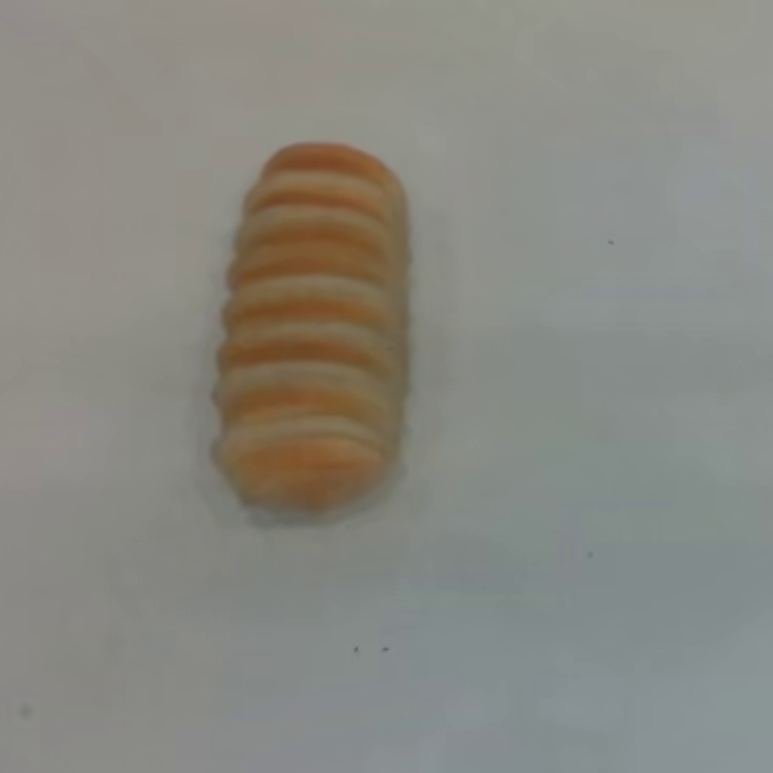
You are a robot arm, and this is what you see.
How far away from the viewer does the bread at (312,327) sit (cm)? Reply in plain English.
44.0 centimeters or so.

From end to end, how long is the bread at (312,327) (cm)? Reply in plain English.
I'd guess 13.9 centimeters.

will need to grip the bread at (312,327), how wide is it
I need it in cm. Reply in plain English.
Looks like 6.4 centimeters.

